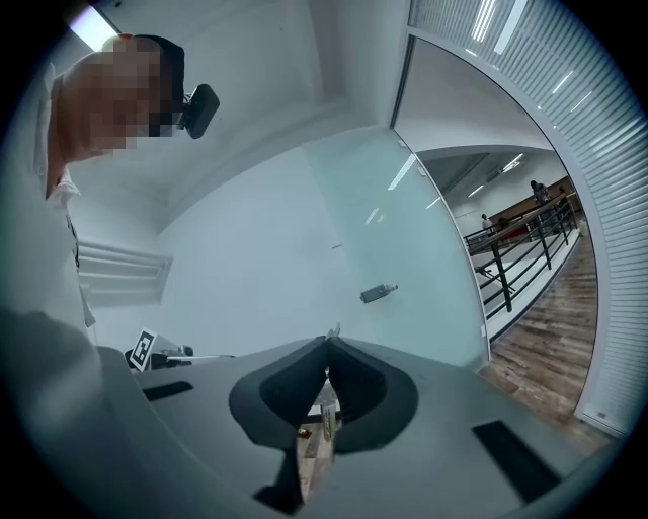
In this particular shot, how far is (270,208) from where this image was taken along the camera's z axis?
3.889ft

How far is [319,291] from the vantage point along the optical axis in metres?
1.045

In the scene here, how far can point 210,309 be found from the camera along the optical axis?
1123mm

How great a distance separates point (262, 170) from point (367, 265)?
1.254 meters

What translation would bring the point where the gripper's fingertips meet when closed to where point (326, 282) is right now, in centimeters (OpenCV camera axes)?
(1.4, 10.6, 94.2)

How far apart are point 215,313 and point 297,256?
0.890 metres

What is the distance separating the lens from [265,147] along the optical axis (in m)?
1.309

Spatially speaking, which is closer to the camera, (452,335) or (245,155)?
(452,335)

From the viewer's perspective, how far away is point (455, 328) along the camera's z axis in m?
0.858

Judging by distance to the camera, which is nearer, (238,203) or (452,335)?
(452,335)

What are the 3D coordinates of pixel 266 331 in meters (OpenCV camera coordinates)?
(-0.440, 0.544, 1.044)

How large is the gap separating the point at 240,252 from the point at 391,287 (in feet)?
3.787

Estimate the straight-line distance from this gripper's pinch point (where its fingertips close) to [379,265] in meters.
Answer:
0.929

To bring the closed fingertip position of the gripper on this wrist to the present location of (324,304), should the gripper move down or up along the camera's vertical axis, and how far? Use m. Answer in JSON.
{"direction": "down", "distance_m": 0.258}

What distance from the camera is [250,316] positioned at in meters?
1.073

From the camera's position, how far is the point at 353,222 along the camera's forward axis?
1016 mm

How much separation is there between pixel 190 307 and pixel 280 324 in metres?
0.972

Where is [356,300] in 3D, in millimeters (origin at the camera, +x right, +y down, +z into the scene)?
(214, 280, 1009)

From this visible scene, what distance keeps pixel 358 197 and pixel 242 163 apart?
124.6 cm

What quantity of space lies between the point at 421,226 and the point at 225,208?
1.666 meters

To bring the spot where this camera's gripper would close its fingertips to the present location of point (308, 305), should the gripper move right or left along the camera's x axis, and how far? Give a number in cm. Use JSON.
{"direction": "left", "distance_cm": 11.3}

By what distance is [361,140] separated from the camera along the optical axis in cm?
110.3

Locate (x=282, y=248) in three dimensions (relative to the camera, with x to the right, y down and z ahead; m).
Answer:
(-0.319, -0.079, 1.120)

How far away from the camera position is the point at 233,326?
107.7cm
